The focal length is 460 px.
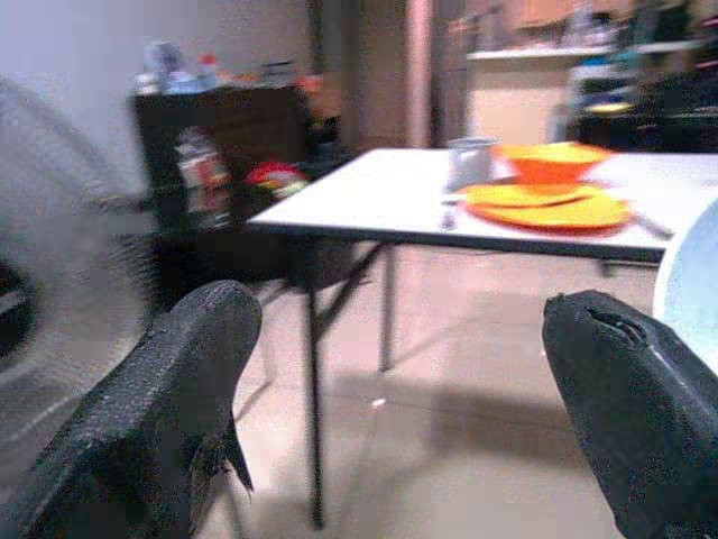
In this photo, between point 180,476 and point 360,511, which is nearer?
point 180,476

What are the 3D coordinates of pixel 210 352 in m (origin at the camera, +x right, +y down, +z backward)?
(-0.025, 0.013, -0.074)

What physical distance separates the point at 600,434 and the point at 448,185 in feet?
2.447

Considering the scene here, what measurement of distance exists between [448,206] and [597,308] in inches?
25.35

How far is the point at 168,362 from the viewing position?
0.213ft

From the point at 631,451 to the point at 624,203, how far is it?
66.1 cm

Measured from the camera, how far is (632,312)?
7.9cm

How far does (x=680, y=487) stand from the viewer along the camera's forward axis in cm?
6.1

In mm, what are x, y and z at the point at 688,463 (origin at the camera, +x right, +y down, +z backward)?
(44, 26, -62)

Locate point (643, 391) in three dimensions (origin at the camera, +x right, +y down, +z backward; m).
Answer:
(0.041, 0.017, -0.067)

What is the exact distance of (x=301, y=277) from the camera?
0.770 m

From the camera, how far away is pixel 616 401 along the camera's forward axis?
7.3cm

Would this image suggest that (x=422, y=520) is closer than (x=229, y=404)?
No

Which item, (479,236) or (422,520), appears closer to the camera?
(479,236)

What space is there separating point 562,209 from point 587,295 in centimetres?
59.8

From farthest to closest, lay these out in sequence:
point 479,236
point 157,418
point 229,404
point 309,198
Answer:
point 309,198 > point 479,236 > point 229,404 > point 157,418

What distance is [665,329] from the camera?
0.075m

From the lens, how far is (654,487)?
0.214 ft

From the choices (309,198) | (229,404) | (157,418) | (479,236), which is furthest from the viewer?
(309,198)

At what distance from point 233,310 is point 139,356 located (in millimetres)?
20

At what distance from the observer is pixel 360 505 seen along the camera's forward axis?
93.1 cm

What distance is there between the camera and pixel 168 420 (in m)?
0.061

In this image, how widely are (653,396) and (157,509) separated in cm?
7.0
